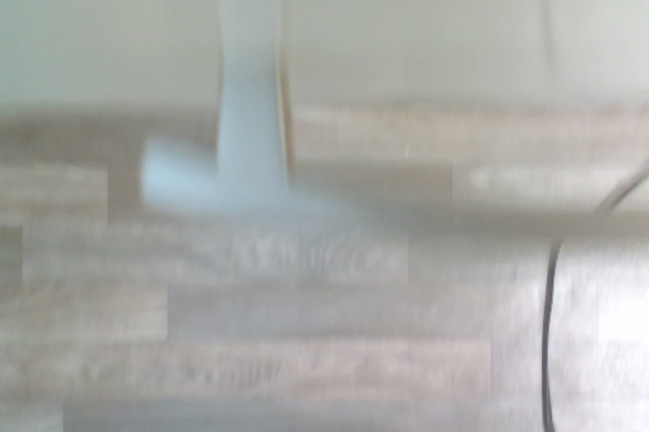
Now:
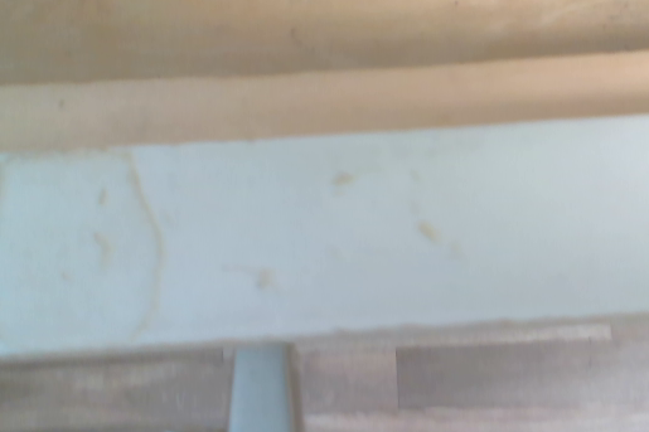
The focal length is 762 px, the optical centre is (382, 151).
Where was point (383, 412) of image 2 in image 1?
[368, 112]
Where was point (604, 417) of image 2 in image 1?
[579, 125]
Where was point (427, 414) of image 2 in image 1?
[411, 116]
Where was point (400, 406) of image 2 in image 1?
[384, 107]
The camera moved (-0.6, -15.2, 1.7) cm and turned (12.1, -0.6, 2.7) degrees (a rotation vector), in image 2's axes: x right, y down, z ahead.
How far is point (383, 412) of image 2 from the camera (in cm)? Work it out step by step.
Same point in image 1: (368, 112)
Lens distortion: small
Corrected for the turn = (368, 112) rotated by (-12.1, 0.6, -2.7) degrees = (378, 274)
Disparity in y = 274 - 412 = -138 px
Pixels from centre = 274 - 151 = 123 px
Depth = (focal length * move down - pixels from centre * move ahead) / disparity = (762 * (-15.2) - 123 * 1.7) / (-138) = (-11582.4 - 209.1) / (-138) = -11791.5 / (-138) = 85.4 cm
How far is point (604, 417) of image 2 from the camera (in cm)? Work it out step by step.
Same point in image 1: (579, 125)
Lens distortion: small
Corrected for the turn = (579, 125) rotated by (-12.1, 0.6, -2.7) degrees = (593, 278)
Disparity in y = 278 - 417 = -139 px
Pixels from centre = 278 - 151 = 127 px
Depth = (focal length * move down - pixels from centre * move ahead) / disparity = (762 * (-15.2) - 127 * 1.7) / (-139) = (-11582.4 - 215.9) / (-139) = -11798.3 / (-139) = 84.9 cm
